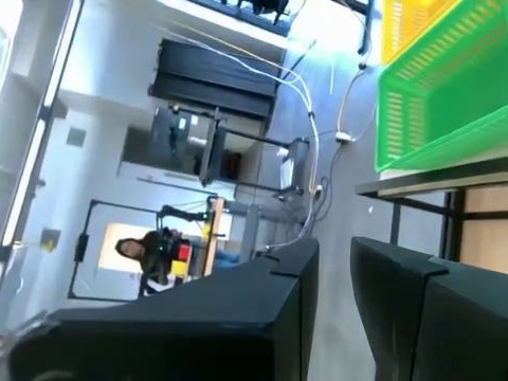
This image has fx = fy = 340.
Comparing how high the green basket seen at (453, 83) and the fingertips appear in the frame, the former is higher.
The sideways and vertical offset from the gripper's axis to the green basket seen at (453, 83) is 144 mm to the right and 42 mm up.
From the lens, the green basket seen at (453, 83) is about 351 mm away.
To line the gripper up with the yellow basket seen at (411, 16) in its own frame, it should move 118 mm to the right and 115 mm up.
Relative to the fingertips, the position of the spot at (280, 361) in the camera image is lower.
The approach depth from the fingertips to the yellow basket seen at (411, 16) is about 357 mm.
